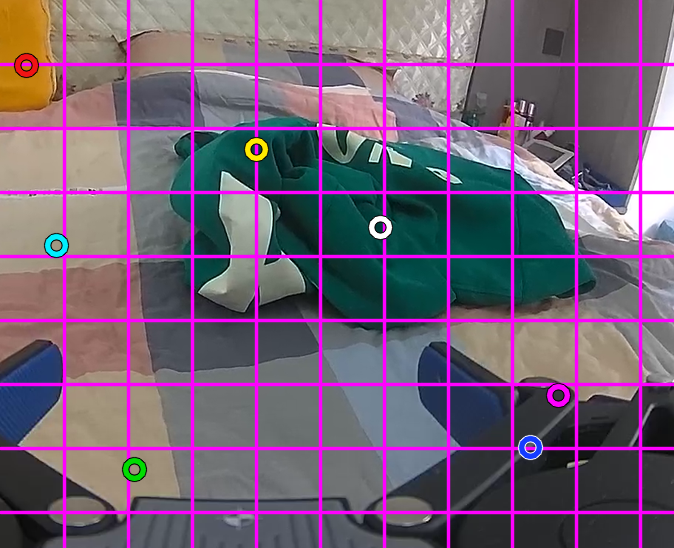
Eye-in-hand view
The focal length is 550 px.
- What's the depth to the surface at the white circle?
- 64.8 centimetres
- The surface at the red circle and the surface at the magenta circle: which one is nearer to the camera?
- The surface at the magenta circle
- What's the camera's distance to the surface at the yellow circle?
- 56.2 centimetres
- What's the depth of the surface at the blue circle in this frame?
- 8.1 centimetres
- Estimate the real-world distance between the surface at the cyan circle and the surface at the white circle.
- 39.0 centimetres
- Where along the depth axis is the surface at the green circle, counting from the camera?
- 38.0 centimetres
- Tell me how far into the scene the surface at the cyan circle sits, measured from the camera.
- 61.2 centimetres
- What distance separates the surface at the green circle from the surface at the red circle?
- 101.6 centimetres
